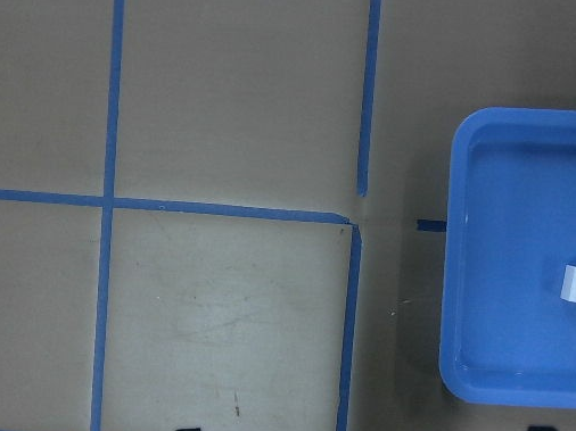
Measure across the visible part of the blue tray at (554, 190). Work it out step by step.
True size ≈ 26.2 cm
Opposite edges: (562, 406), (574, 111)
Size in pixels = √((574 − 562)² + (406 − 111)²) = 295 px
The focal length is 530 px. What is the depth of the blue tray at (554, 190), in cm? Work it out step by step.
Distance from the camera = focal length × true size ÷ size in pixels = 530 × 26.2 ÷ 295 = 47.1 cm
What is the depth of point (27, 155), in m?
0.507
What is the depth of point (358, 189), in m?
0.500
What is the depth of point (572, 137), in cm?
48.1
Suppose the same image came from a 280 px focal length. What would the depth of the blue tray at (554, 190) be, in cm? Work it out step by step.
Distance from the camera = focal length × true size ÷ size in pixels = 280 × 26.2 ÷ 295 = 24.9 cm
